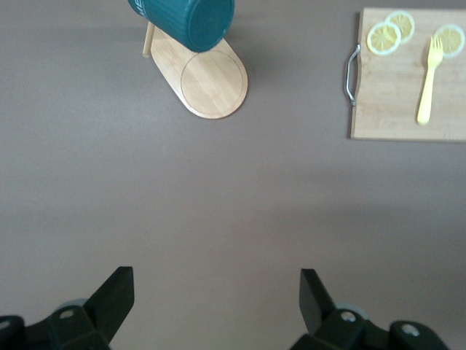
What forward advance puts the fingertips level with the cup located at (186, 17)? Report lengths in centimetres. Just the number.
12.7
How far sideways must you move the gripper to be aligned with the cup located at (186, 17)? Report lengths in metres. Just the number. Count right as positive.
-0.038
